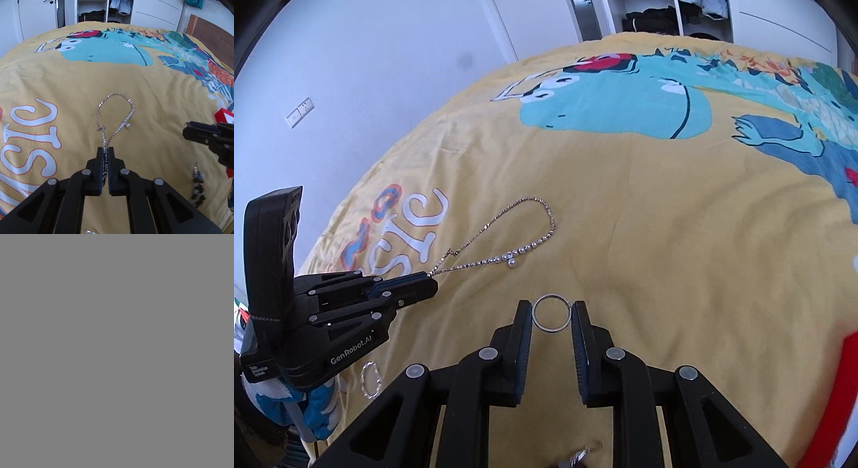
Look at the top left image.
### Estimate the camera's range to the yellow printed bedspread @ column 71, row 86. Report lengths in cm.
About 21.2 cm.

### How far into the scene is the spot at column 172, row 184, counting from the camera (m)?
About 0.133 m.

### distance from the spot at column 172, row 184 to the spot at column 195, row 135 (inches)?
About 3.3 in.

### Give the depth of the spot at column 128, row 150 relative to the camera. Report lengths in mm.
About 159 mm.

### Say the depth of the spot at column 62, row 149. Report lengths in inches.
About 5.5 in.

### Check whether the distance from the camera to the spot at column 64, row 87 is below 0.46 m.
Yep.

